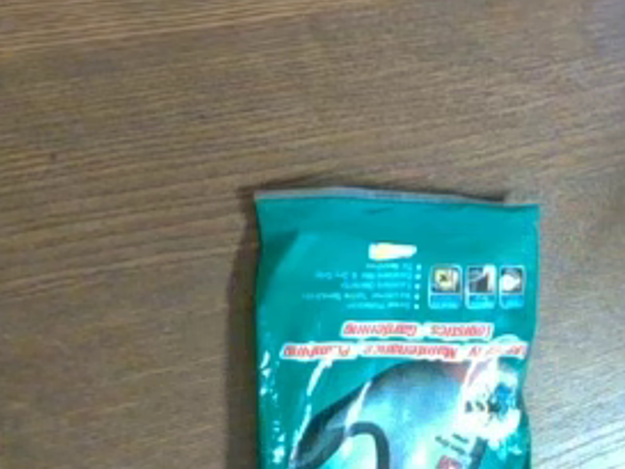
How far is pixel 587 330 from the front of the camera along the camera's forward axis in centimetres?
38.8

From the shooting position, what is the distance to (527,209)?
0.366 m

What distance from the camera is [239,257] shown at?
34.4 cm

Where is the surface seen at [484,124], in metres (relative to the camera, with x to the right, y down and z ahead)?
(0.087, -0.056, 0.374)

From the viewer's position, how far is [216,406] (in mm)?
342

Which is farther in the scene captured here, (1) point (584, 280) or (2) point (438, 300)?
(1) point (584, 280)

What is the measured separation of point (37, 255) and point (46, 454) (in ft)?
0.280

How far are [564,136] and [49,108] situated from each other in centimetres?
25.5

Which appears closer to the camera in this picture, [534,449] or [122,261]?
[122,261]

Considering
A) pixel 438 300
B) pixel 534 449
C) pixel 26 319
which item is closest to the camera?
pixel 26 319

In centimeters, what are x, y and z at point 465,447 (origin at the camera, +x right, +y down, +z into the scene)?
(7.1, 9.8, 35.5)

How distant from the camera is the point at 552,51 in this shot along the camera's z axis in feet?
1.257

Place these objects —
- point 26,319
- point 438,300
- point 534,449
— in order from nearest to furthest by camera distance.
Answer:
1. point 26,319
2. point 438,300
3. point 534,449

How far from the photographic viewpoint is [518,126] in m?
0.378

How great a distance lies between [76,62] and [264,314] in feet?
0.460

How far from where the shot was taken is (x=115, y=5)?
329 millimetres

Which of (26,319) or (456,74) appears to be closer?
(26,319)

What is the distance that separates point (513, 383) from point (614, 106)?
6.16 inches

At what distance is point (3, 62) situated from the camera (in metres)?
0.318

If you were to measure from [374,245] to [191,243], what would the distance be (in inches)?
3.28

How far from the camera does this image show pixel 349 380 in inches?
13.44

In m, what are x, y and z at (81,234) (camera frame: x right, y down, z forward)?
(-0.102, 0.000, 0.327)

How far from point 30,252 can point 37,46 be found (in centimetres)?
9.1
